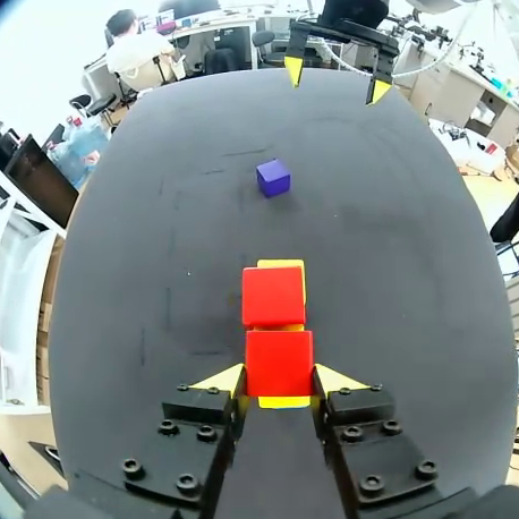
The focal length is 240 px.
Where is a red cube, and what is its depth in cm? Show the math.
Location: (279, 356)
Endpoints: (245, 363), (313, 363)
Span in pixels = 313 − 245 = 68 px
True span ≈ 3.0 cm
Distance from the camera = focal length × true span ÷ span in pixels = 240 × 3.0 ÷ 68 = 10.6 cm
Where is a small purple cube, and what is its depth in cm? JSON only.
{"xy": [273, 176], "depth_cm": 26.0}
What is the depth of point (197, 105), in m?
0.373
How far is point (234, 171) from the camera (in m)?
0.302
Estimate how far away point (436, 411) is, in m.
0.195
